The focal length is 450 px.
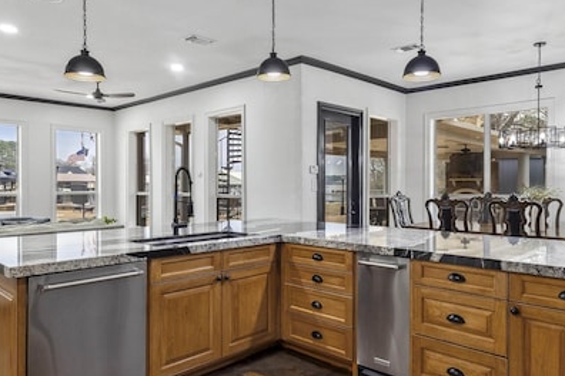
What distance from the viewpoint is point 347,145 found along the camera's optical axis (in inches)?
246

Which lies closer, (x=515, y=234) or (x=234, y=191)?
(x=515, y=234)

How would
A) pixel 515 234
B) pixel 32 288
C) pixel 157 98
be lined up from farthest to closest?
pixel 157 98, pixel 515 234, pixel 32 288

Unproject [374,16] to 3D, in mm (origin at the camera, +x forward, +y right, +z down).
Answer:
(4114, 854, -1588)

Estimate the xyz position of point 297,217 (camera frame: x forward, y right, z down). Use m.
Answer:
(5.42, 0.19, 0.35)

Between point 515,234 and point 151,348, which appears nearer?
point 151,348

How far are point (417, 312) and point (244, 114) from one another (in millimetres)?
4081

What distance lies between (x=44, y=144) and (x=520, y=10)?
300 inches

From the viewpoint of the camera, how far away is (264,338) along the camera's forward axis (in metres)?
3.34

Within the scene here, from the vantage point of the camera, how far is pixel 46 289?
2.24 meters

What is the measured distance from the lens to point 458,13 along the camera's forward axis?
4.00 m

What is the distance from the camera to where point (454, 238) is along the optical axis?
307cm

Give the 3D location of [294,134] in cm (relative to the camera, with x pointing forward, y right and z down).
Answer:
(541, 15, -64)

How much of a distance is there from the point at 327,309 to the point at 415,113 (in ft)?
15.5

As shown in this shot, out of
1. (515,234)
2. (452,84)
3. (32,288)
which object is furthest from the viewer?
(452,84)

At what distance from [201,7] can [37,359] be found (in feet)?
9.89

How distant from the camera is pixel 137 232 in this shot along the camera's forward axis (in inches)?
132

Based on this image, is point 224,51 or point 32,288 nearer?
point 32,288

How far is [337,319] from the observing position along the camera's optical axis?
3.03m

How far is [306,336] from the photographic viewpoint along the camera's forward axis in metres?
3.24

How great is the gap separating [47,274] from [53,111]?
6.93 metres

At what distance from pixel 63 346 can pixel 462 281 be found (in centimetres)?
209

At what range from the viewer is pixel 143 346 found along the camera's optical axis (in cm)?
265
